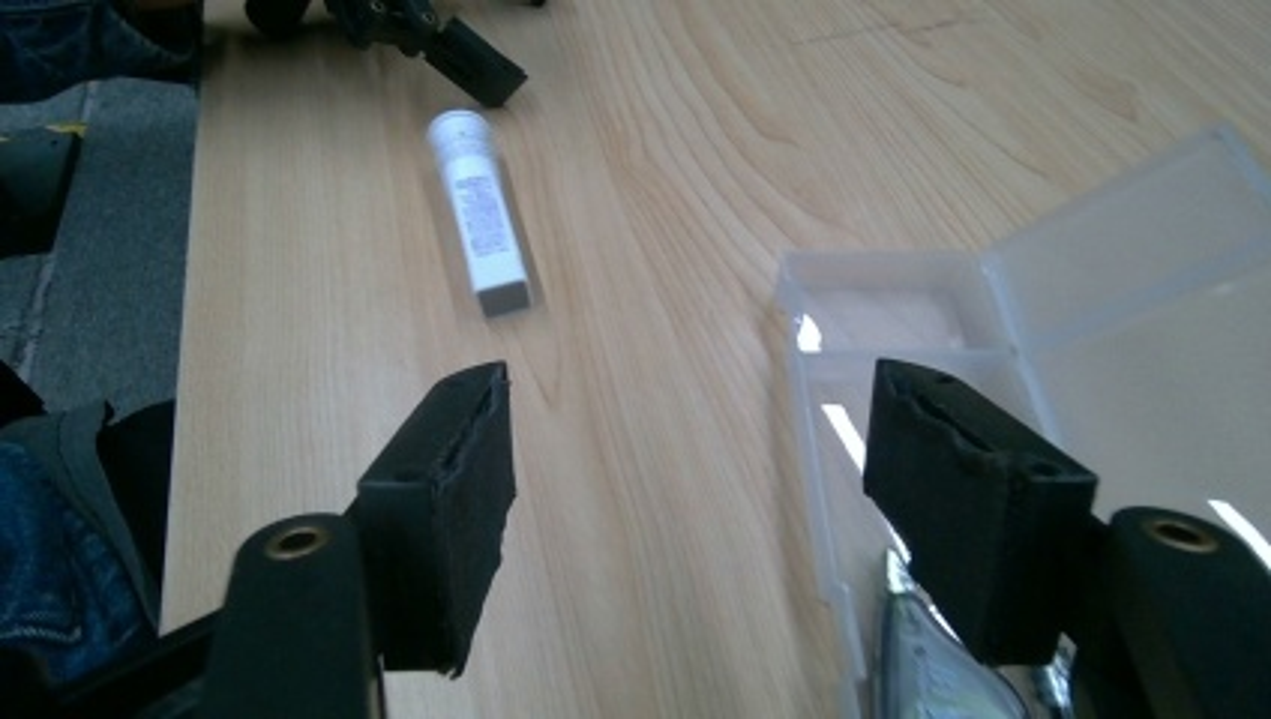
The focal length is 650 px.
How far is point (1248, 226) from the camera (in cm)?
17.9
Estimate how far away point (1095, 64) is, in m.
0.323
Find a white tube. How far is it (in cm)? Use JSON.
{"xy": [481, 214], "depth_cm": 24.1}
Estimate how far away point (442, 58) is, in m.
0.282
